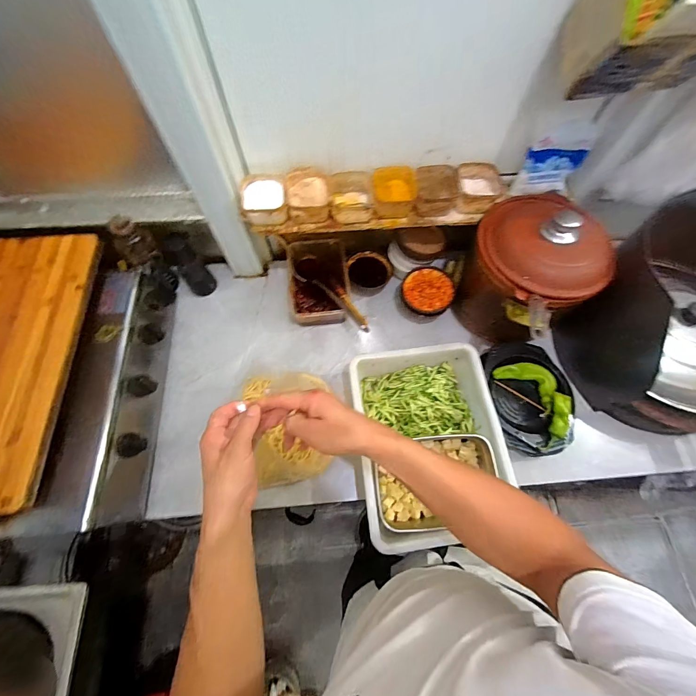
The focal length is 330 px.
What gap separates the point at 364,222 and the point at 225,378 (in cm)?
43.8

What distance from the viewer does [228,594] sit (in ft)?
1.187

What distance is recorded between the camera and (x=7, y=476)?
488 millimetres

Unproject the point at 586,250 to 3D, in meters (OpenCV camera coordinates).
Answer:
(0.404, -0.167, 0.548)

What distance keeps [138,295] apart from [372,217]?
1.639 ft

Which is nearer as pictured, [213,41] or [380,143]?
[213,41]

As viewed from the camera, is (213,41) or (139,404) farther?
(139,404)

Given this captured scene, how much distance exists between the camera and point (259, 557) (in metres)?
1.312

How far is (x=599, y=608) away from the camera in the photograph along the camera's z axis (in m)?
0.262

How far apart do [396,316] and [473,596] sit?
0.549 meters

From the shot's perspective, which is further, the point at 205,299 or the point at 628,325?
the point at 205,299

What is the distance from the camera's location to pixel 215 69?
1.485ft

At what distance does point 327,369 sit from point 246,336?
19.9 centimetres

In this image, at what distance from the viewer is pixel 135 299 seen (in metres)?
0.671

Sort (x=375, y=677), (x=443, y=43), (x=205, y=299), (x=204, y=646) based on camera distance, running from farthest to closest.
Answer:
(x=205, y=299)
(x=443, y=43)
(x=204, y=646)
(x=375, y=677)

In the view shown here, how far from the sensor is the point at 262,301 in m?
0.795

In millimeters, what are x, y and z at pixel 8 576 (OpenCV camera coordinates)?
(-966, 643, 993)

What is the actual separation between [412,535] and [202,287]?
68.2 centimetres

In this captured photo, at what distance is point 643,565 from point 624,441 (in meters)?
1.075

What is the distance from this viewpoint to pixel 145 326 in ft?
2.223

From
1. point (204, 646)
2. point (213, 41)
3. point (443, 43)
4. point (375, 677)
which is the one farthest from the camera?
point (443, 43)

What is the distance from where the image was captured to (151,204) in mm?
659

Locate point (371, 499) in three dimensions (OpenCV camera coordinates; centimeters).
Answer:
(3.9, 24.6, 56.4)
